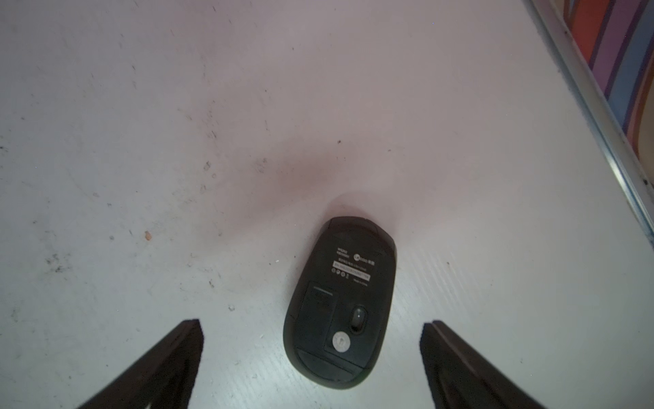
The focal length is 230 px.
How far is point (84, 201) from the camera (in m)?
0.167
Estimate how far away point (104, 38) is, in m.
0.166
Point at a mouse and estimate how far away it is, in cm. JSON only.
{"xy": [340, 304], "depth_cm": 13.8}
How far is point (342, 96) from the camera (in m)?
0.167
